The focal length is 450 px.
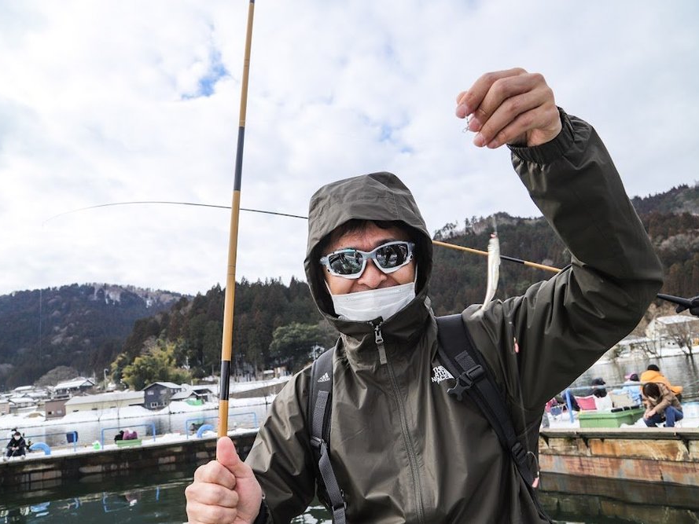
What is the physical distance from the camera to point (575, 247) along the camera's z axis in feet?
5.49

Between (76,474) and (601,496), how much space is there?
1810cm

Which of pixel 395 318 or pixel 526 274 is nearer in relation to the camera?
pixel 395 318

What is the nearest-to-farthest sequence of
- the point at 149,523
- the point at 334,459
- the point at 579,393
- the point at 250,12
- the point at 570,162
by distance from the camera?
the point at 570,162 < the point at 334,459 < the point at 250,12 < the point at 149,523 < the point at 579,393

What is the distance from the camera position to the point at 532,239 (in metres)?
6.59

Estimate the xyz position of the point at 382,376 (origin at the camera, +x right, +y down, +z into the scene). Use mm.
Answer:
(156, 549, 2155)

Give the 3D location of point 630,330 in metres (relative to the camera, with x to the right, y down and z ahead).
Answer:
(1.06, 0.26, 1.73)

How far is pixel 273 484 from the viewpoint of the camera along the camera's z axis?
85.0 inches

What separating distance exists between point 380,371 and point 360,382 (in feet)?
0.38

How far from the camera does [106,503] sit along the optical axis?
1378 centimetres

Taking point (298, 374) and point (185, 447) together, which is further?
point (185, 447)

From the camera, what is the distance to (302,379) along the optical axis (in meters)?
2.41

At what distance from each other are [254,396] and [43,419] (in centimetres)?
3362

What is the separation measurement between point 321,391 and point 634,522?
9986mm

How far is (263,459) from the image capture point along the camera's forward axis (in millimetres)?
2205

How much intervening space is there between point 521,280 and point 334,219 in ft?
34.6

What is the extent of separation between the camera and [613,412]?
39.5 ft

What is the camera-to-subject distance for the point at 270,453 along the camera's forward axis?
220cm

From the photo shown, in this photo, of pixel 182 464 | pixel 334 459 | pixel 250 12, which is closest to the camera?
pixel 334 459

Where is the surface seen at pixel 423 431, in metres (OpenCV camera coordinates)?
(0.32, 0.74, 1.97)

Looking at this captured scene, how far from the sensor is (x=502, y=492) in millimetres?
1893

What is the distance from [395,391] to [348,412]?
0.24 metres

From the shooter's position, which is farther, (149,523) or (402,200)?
(149,523)
